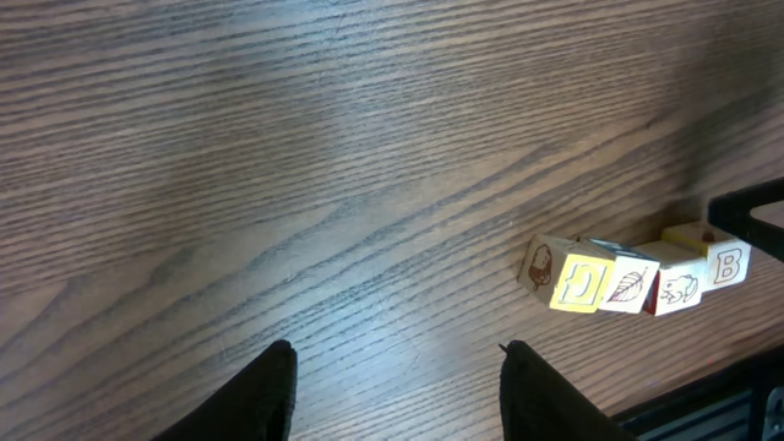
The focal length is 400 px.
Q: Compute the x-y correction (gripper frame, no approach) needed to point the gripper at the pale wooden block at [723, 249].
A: 18.0 centimetres to the right and 3.6 centimetres down.
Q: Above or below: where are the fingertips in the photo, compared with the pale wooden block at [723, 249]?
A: Below.
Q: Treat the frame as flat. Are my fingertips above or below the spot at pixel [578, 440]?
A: Above.
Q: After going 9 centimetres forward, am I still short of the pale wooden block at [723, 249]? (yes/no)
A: Yes.
